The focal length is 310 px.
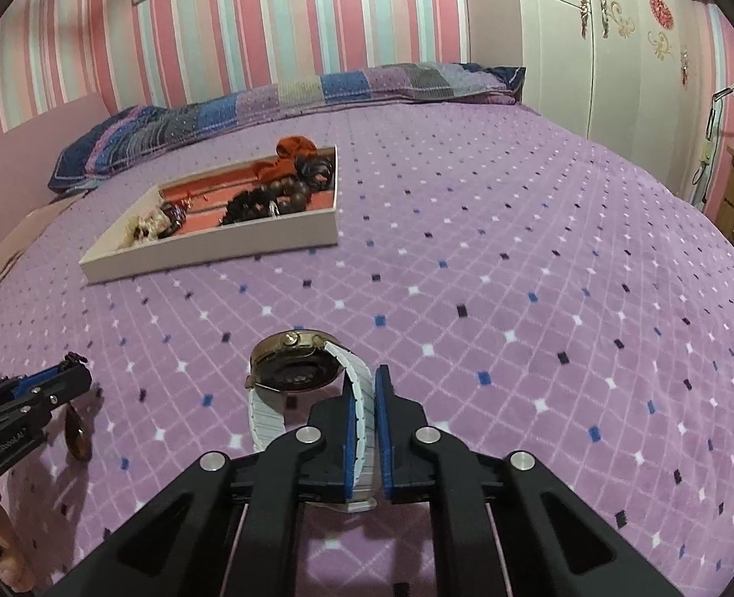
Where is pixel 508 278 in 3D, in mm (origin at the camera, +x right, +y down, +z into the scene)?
(106, -15, 213)

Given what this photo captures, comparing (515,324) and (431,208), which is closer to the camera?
(515,324)

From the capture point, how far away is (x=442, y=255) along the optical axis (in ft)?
0.803

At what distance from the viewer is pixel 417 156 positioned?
0.453m

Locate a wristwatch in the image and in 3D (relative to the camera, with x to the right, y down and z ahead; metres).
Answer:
(308, 381), at (-0.026, 0.036, 0.130)

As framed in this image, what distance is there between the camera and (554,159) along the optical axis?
0.439m

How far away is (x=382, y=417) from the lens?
8.6 cm

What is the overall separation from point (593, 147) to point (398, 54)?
50.80 inches

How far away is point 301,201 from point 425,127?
46.1 centimetres

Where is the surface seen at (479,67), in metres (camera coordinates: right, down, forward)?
(0.573, -1.164, 1.150)

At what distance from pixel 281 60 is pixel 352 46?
396 millimetres

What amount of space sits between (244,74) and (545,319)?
73.42 inches

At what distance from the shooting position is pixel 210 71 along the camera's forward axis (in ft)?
4.028

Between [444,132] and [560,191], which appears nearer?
[560,191]

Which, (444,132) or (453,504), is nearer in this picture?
(453,504)

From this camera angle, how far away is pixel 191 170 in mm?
574

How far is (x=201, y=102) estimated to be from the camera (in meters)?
1.339

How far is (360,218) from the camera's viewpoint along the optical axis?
31.3 centimetres
